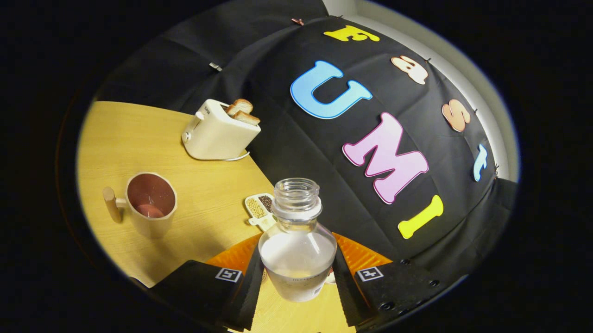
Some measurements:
The point at (395, 246) sits 23.5 inches from the camera.
Given the point at (314, 206) and the point at (200, 121), the farther one from the lens is the point at (200, 121).
Of the two, the point at (227, 89) and the point at (359, 102), the farther is the point at (227, 89).
In camera coordinates, the point at (256, 132) has a depth of 18.3 inches.
In camera coordinates, the point at (406, 256) has a depth of 23.0 inches.
A string stretched from the point at (227, 89) to the point at (314, 206) would measure 39.7 inches.
